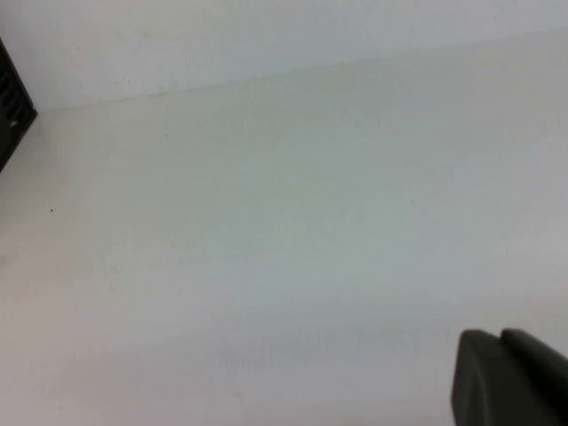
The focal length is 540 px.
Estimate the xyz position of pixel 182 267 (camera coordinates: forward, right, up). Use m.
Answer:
(0.373, -0.069, -0.030)

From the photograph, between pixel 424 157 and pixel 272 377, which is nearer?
pixel 272 377

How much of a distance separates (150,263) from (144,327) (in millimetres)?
57

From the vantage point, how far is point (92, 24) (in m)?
0.528

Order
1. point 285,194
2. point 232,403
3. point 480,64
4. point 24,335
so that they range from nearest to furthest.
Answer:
1. point 232,403
2. point 24,335
3. point 285,194
4. point 480,64

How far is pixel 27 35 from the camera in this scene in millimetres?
532

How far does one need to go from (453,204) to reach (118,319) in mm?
239

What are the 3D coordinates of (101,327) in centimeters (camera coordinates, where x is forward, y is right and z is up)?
(34.4, -11.5, -6.5)

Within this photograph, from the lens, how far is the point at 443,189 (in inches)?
15.44

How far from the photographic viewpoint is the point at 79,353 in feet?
1.087

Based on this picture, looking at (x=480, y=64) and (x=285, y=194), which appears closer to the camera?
(x=285, y=194)

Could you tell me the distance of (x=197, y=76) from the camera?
1.861 feet

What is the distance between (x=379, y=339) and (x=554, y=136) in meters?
0.233

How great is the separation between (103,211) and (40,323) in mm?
111

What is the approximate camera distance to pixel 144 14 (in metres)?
0.524

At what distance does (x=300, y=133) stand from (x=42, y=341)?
265 millimetres

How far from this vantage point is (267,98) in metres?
0.534

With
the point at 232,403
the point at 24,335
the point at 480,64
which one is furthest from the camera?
the point at 480,64

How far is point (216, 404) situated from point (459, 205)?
21.2 centimetres

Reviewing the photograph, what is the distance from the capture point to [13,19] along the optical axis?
0.522 m

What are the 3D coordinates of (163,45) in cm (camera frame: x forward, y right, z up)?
(54.5, -11.9, 18.0)

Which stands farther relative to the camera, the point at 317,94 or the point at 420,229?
the point at 317,94

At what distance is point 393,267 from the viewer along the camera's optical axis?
34.4 cm
